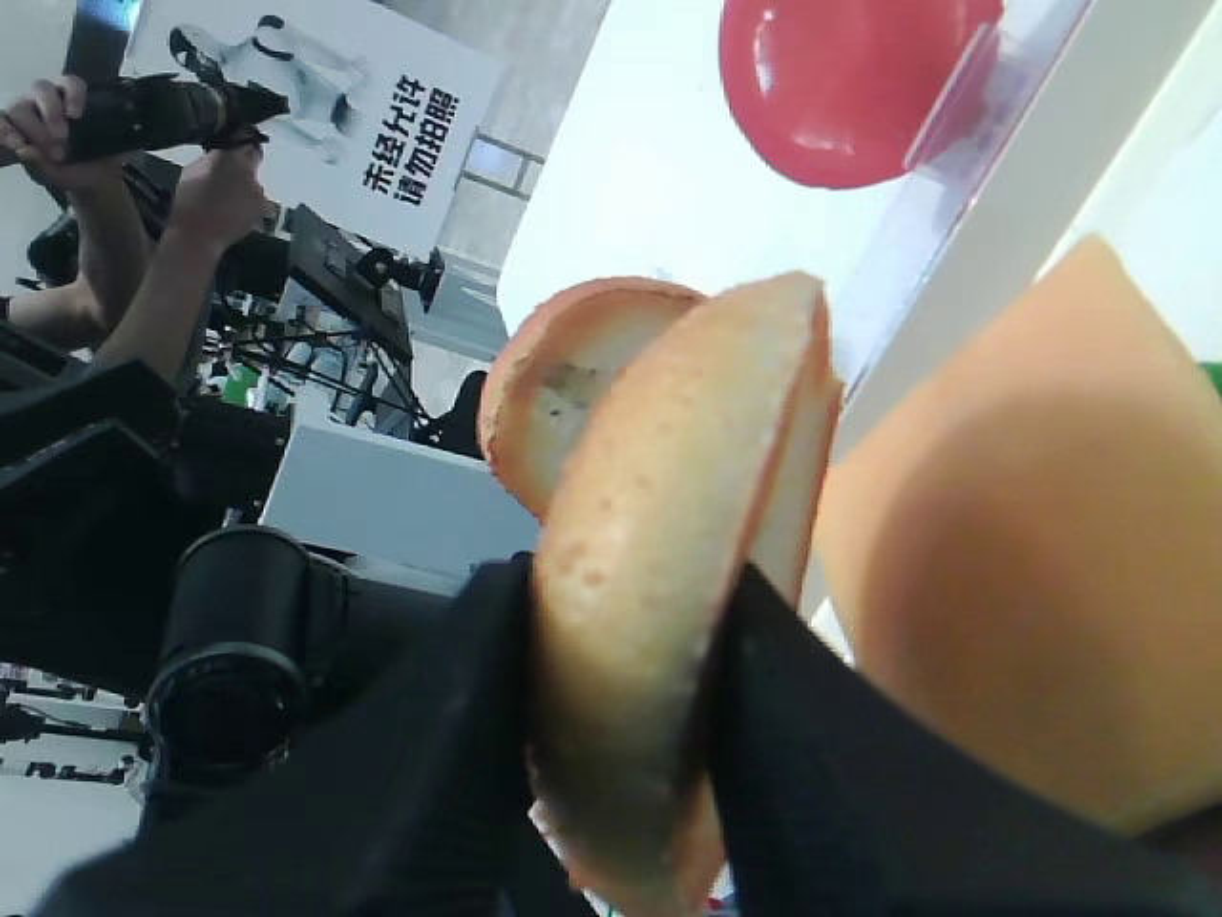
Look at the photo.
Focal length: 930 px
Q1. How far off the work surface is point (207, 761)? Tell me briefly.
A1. Measured up from the work surface, point (207, 761) is at 13.1 centimetres.

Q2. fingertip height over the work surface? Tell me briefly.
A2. The fingertips are 12.9 centimetres off the work surface.

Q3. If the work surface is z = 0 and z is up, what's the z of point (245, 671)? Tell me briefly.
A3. Point (245, 671) is 13.0 centimetres above the work surface.

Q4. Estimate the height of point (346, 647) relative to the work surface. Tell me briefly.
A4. Point (346, 647) is 9.0 centimetres above the work surface.

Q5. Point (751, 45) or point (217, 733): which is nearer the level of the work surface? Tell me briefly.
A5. Of point (751, 45) and point (217, 733), point (751, 45) is lower.

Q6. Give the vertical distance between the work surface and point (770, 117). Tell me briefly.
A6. Measured up from the work surface, point (770, 117) is at 6.6 centimetres.

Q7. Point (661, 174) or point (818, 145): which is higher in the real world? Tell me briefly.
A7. Of point (661, 174) and point (818, 145), point (818, 145) is higher.

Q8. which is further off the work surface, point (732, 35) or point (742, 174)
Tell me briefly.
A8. Of point (732, 35) and point (742, 174), point (732, 35) is higher.

